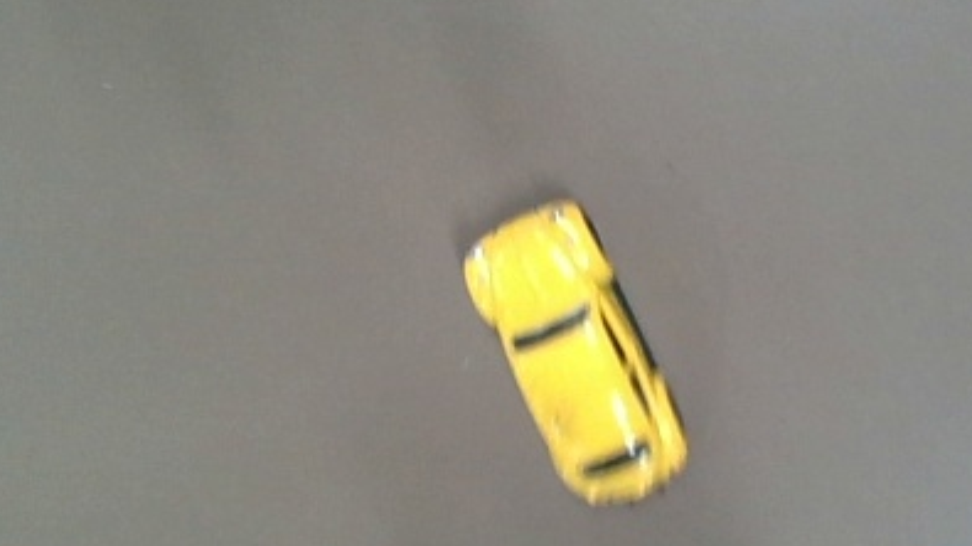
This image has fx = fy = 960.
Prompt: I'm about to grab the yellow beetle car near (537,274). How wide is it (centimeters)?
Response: For the yellow beetle car near (537,274), the width is 4.3 centimeters.

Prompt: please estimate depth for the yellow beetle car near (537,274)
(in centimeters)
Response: The estimated depth of the yellow beetle car near (537,274) from the camera is 30.7 centimeters.

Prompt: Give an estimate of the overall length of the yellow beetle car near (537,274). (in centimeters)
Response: The estimated length of the yellow beetle car near (537,274) is 10.3 centimeters.

